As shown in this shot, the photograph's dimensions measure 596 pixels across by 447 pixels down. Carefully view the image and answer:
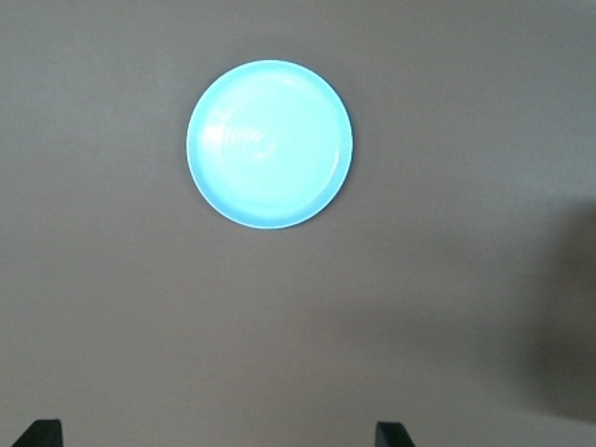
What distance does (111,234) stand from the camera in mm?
626

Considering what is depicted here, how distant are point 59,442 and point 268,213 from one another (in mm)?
466

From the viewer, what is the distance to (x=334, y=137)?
0.603 meters

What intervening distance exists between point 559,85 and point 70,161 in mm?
561

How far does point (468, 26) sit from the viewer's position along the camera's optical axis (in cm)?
60.2

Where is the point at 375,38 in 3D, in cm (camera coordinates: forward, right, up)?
(60.4, 8.4, 20.3)

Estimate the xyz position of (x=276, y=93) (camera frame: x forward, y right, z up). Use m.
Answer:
(0.603, -0.025, 0.145)

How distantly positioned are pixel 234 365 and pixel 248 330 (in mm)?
49

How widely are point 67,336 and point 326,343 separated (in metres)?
0.323

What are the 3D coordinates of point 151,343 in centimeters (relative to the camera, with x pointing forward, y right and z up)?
(63.7, -18.2, -14.9)

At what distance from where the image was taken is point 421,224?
2.040ft

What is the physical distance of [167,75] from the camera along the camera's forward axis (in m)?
0.610

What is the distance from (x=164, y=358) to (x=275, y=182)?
0.257 metres

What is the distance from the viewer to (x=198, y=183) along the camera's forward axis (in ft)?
1.970

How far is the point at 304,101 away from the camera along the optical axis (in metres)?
0.603

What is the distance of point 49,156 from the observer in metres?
0.619

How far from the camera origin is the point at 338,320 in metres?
0.633

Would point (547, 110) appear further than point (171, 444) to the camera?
No

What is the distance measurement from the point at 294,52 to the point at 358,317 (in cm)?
31.4
